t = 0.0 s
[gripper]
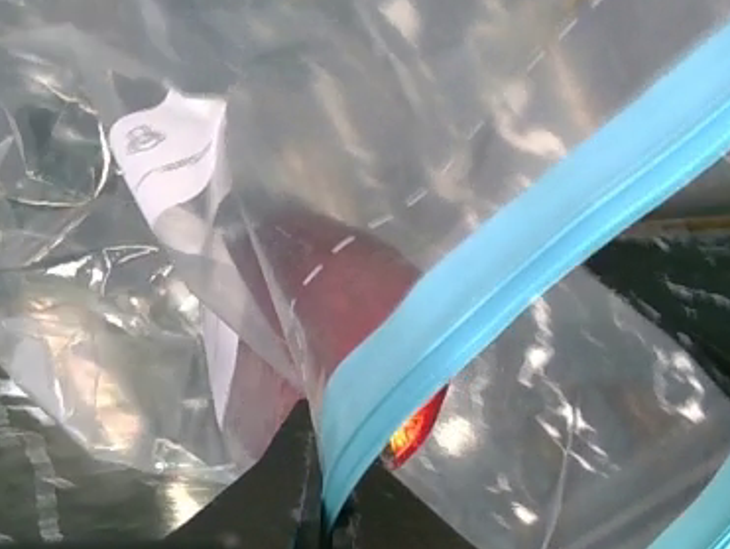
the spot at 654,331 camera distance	0.398 m.
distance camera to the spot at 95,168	0.331 m.
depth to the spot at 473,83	0.358 m.
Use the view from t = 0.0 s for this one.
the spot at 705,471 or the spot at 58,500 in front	The spot at 58,500.
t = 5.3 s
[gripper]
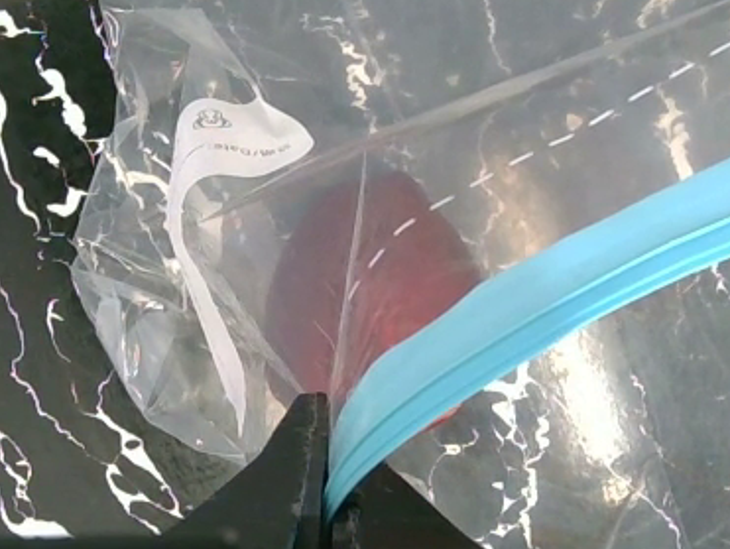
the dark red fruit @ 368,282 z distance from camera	0.291 m.
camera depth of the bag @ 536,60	0.298 m.
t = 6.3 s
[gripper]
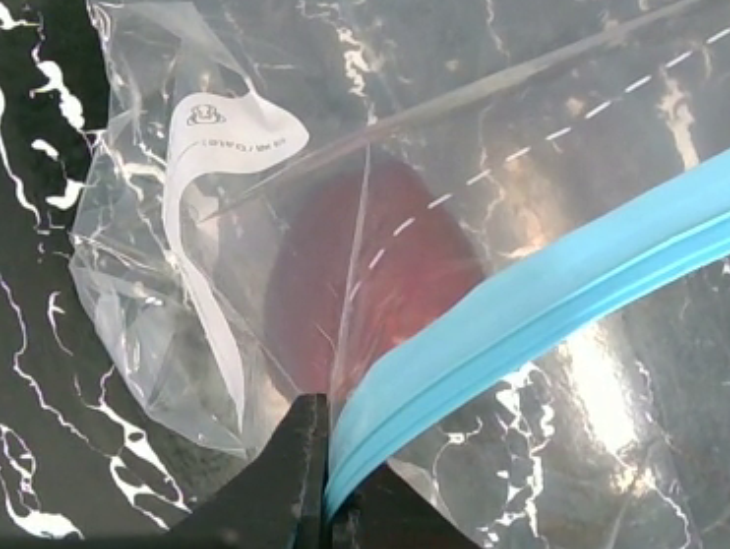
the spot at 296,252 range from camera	0.290 m.
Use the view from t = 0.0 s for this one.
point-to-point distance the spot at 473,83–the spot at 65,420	0.243 m.
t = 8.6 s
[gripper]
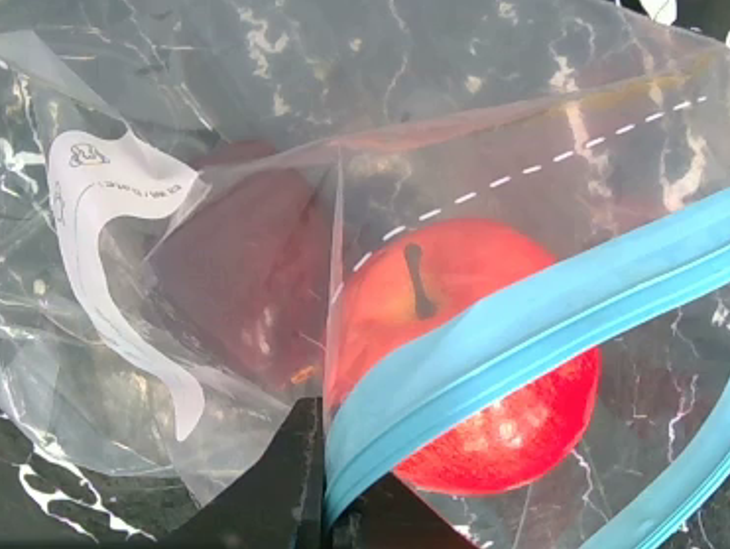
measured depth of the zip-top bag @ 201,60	0.288 m.
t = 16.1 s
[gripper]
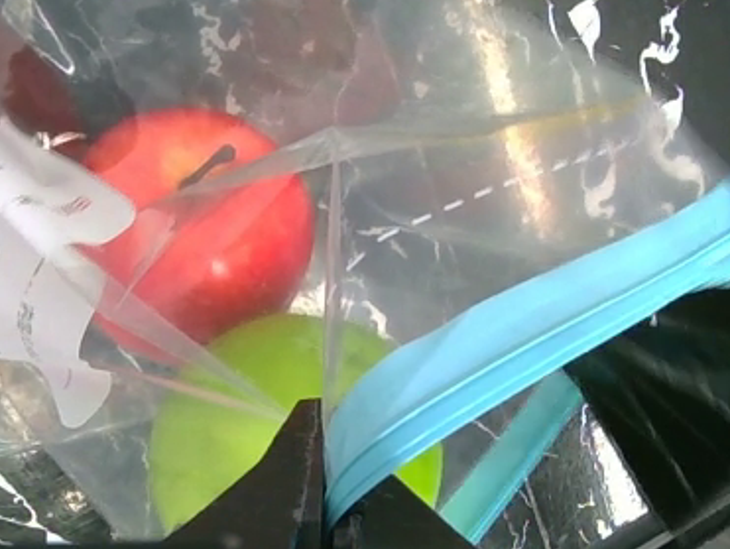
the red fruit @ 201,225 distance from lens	0.270 m.
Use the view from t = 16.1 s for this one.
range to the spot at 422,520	0.088 m.
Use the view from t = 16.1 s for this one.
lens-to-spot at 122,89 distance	0.275 m.
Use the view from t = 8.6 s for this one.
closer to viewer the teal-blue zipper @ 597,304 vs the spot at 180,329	The teal-blue zipper @ 597,304.
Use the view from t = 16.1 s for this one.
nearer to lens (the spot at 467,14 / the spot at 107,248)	The spot at 107,248.
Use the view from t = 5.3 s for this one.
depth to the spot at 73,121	0.309 m.
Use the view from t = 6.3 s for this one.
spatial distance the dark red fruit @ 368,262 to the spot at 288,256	0.031 m.
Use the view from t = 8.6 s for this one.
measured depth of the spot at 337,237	0.283 m.
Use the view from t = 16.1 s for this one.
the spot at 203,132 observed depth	0.284 m.
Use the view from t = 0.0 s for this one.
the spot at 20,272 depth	0.333 m.
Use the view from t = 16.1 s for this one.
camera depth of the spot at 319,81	0.300 m.
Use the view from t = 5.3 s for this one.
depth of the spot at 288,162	0.305 m.
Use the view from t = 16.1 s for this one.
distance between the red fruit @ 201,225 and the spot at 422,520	0.198 m.
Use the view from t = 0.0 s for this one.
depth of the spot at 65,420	0.347 m.
